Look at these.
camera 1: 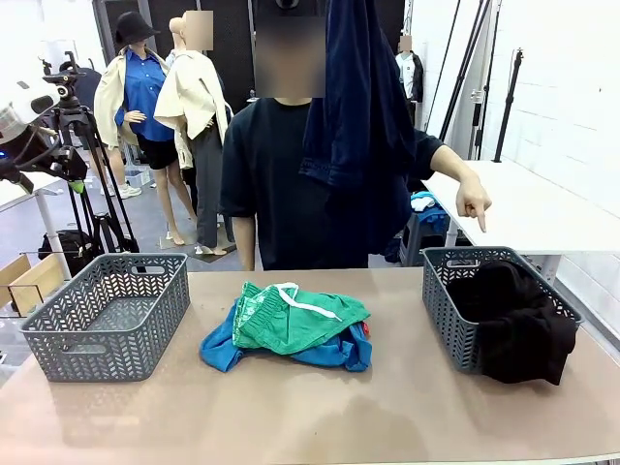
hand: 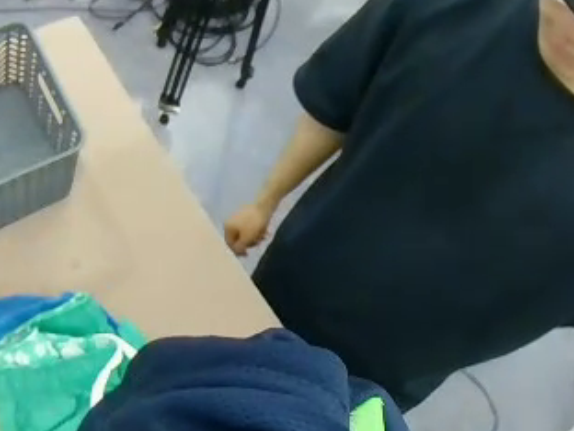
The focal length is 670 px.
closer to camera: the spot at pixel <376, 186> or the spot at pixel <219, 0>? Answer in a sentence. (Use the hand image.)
Of the spot at pixel <376, 186> and the spot at pixel <219, 0>, the camera is closer to the spot at pixel <376, 186>.
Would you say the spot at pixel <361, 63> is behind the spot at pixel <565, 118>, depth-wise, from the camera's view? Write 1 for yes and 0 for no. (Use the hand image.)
1
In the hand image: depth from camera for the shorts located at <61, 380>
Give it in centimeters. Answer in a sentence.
In camera coordinates, the shorts located at <61, 380> have a depth of 69.1 cm.
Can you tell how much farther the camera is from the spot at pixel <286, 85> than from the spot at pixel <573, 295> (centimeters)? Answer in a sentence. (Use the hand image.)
The difference in camera distance, the spot at pixel <286, 85> minus the spot at pixel <573, 295>, is 157.3 cm.
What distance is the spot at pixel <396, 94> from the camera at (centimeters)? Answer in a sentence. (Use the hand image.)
The spot at pixel <396, 94> has a depth from the camera of 69.1 cm.
